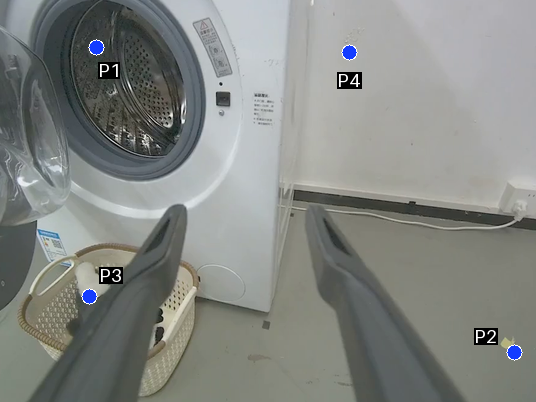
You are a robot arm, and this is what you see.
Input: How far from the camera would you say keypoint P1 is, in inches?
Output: 24.2
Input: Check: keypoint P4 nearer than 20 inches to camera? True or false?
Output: False.
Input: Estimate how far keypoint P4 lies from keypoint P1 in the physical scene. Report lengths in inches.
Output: 25.8
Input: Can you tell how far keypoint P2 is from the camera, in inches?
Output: 25.4
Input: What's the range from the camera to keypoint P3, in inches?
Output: 21.6
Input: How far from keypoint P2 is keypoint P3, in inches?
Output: 34.2
